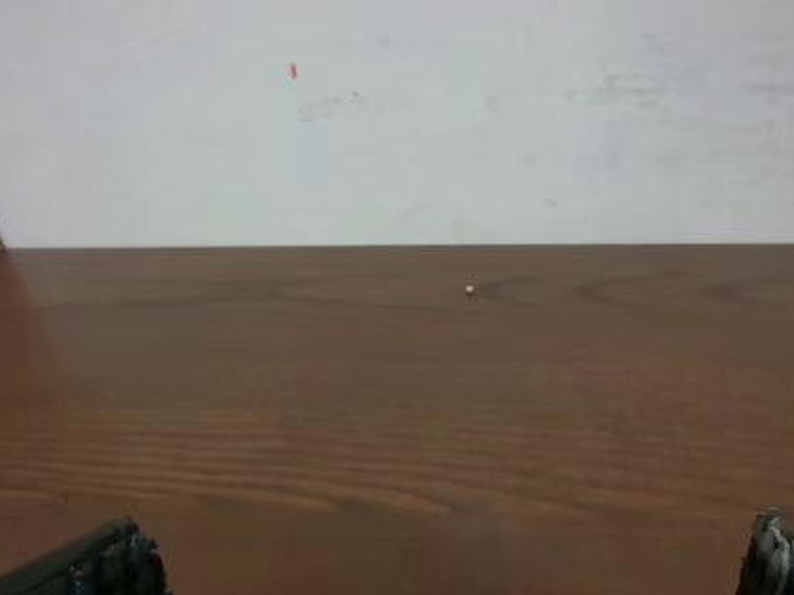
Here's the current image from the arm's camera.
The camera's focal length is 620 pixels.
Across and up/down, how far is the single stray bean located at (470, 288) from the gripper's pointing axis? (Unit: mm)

right 12 mm, down 120 mm

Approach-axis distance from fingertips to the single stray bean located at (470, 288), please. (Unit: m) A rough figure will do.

~0.43 m

